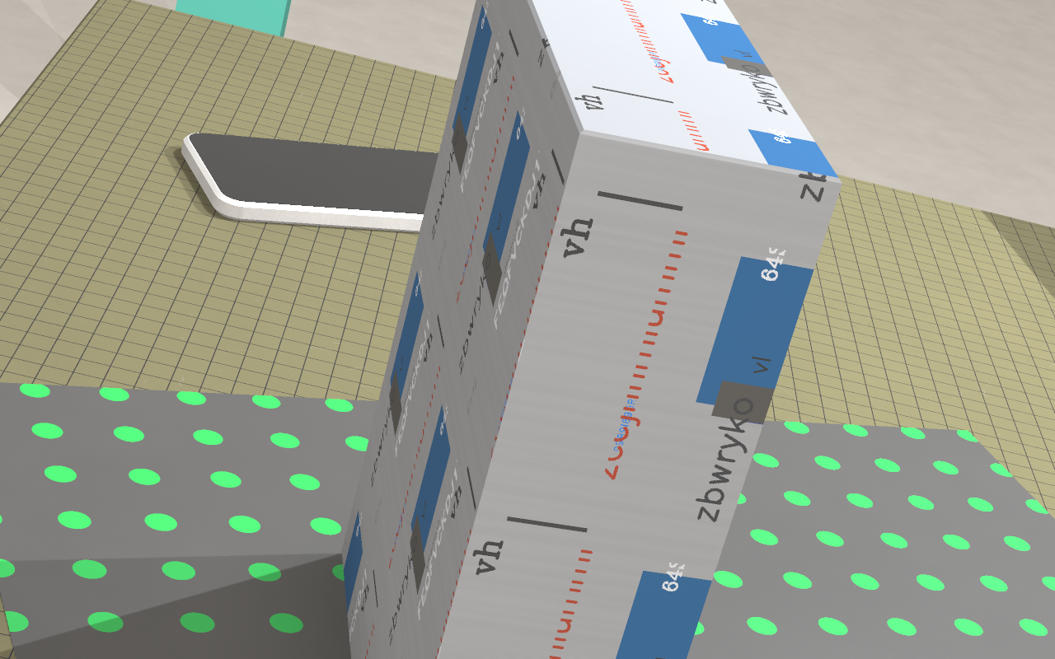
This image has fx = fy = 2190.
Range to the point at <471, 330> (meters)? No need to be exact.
0.51 m

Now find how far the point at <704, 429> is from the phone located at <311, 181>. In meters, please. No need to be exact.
0.44 m

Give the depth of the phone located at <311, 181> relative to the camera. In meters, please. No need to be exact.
0.89 m

